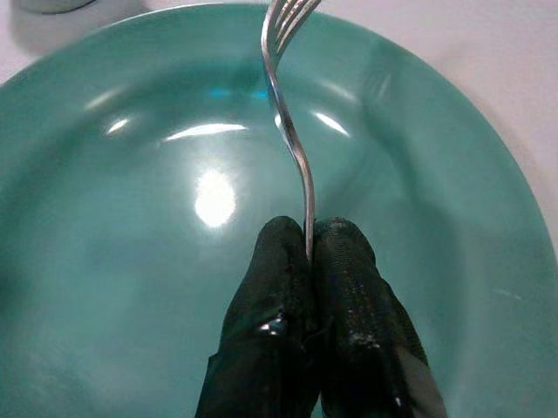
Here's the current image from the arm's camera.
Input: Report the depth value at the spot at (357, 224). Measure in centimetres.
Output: Approximately 12.9 centimetres.
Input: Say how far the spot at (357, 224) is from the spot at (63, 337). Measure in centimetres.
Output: Close to 10.8 centimetres.
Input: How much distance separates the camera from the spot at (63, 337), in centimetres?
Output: Roughly 11.9 centimetres.
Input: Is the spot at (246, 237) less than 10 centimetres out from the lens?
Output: No
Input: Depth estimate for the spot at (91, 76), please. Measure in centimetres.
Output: Maybe 14.4 centimetres.
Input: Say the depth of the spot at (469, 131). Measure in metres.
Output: Its depth is about 0.131 metres.
